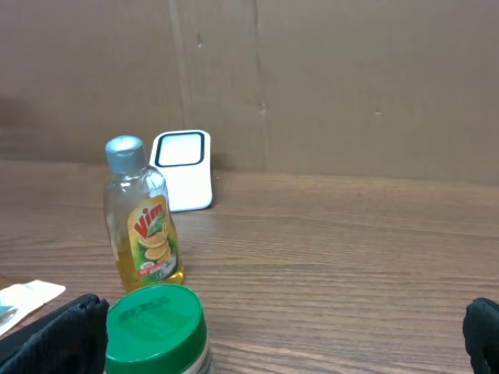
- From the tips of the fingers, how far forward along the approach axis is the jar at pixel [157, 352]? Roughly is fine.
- About 0.08 m, forward only.
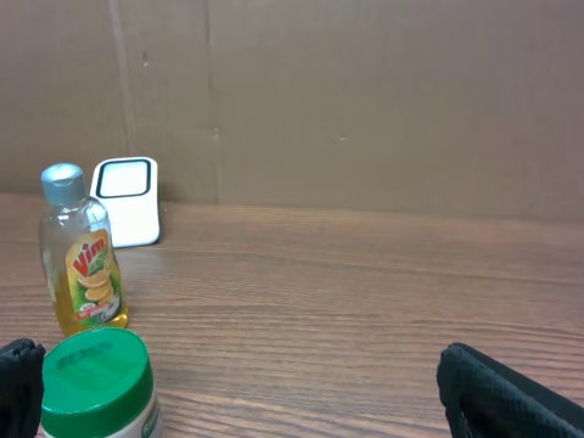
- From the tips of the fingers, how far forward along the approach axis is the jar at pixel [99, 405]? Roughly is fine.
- About 0.07 m, forward only.
